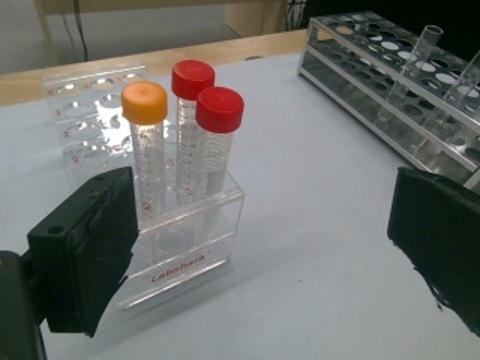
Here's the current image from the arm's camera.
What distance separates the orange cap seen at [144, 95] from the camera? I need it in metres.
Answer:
0.15
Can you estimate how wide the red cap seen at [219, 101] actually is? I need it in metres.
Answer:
0.02
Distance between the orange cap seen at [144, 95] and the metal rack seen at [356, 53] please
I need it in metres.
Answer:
0.28
